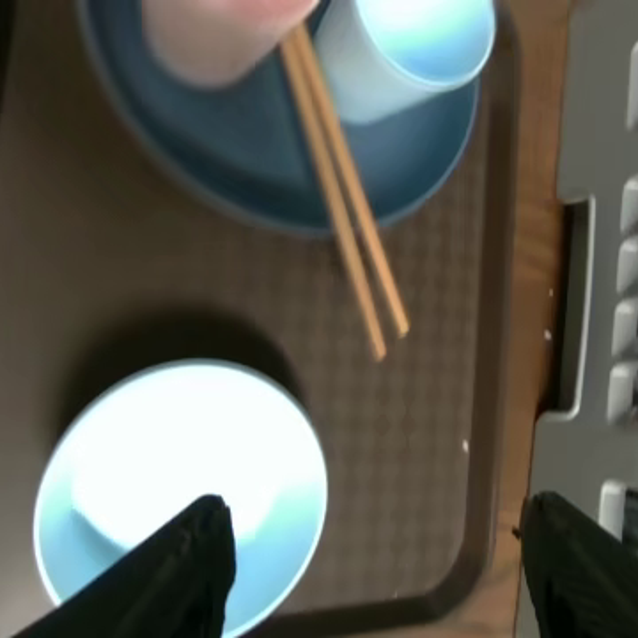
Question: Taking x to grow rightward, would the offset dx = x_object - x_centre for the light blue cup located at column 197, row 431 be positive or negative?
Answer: negative

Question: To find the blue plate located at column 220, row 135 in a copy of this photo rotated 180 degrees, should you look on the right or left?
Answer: right

